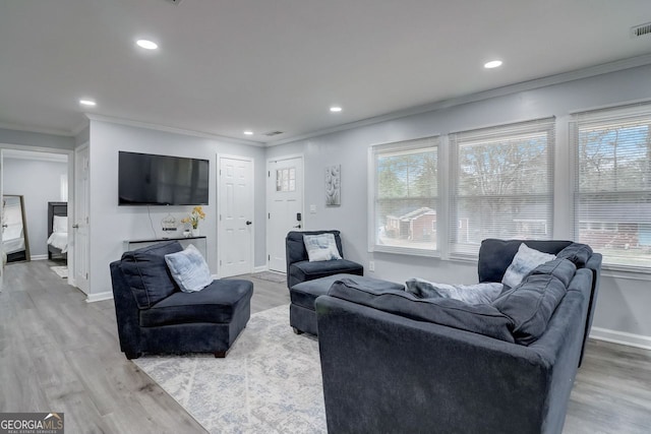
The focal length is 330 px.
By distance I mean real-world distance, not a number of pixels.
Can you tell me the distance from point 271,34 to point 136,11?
852 millimetres

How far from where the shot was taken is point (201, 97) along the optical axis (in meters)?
3.65

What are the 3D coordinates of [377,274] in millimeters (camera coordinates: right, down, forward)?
(730, 808, 4578)

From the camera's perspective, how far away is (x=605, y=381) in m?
2.26

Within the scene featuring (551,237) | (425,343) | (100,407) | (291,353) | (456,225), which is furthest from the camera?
(456,225)

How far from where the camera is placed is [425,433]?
1206mm

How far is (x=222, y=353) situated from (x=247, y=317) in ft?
1.99

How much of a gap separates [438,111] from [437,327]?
11.1 feet

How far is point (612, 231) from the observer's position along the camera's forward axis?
2922 millimetres

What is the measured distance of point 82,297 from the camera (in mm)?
4457

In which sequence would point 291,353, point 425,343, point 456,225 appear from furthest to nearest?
point 456,225
point 291,353
point 425,343

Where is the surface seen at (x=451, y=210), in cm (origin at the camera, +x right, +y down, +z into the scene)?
(148, -7, 387)

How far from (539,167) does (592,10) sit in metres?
1.50

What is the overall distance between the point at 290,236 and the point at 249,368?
2.19m

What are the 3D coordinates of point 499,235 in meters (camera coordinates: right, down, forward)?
(1.87, 0.20, 3.53)

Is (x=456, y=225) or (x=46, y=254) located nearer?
(x=456, y=225)

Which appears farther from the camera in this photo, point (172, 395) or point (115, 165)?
point (115, 165)

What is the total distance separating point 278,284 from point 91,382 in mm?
3033

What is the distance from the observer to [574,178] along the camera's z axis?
3.08m

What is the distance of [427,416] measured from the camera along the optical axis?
3.92 feet

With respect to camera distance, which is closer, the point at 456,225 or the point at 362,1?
the point at 362,1

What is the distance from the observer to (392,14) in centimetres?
214

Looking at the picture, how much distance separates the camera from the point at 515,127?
11.2 ft
